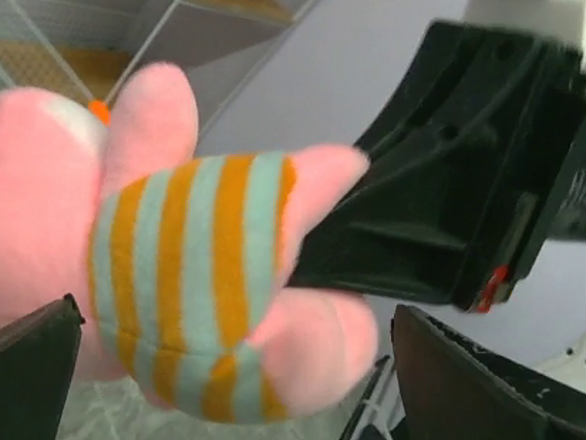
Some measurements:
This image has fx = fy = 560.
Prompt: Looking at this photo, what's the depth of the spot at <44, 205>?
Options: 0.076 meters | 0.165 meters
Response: 0.165 meters

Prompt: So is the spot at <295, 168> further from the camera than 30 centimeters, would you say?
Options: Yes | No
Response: No

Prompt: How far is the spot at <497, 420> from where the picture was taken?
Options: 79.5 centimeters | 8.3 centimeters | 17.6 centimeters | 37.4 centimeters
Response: 8.3 centimeters

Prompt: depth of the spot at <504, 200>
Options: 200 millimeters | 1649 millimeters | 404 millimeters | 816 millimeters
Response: 200 millimeters

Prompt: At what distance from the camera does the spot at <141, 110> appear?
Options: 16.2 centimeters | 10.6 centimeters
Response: 16.2 centimeters

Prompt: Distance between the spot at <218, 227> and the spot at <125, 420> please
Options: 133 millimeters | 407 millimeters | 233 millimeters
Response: 407 millimeters

